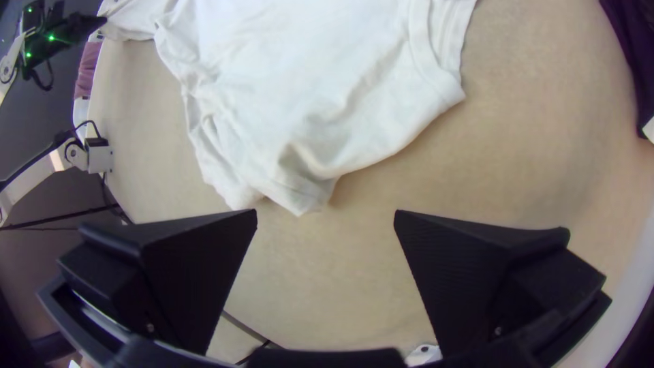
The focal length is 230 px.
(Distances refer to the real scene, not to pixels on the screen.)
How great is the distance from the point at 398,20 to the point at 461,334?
19.4 centimetres

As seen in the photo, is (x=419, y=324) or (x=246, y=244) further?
(x=419, y=324)

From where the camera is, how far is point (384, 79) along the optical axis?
6.39 inches

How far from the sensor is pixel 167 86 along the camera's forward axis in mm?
242

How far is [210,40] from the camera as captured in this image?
0.213 meters

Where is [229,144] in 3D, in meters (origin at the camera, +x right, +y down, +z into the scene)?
(-0.087, -0.010, 0.197)

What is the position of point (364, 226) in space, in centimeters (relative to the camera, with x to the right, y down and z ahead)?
(2.9, 5.5, 17.7)

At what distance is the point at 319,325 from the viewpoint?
199 mm

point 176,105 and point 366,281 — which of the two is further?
point 176,105

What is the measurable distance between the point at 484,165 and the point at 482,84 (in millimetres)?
61

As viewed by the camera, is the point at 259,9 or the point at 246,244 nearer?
the point at 246,244

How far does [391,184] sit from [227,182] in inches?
5.62

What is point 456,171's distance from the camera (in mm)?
152

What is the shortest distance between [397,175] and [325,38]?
121 mm

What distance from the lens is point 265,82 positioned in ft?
0.631

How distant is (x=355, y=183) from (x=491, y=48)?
0.504 ft

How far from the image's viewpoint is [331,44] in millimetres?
172

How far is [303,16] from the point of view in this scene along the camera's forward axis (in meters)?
0.177

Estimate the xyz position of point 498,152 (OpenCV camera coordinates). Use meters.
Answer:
(0.126, -0.002, 0.140)

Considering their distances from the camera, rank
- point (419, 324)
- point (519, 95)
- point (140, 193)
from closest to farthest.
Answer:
1. point (519, 95)
2. point (419, 324)
3. point (140, 193)

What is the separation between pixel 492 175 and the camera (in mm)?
142

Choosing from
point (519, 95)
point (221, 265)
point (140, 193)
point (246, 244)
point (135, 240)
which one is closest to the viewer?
point (135, 240)

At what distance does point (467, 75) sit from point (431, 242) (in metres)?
0.131
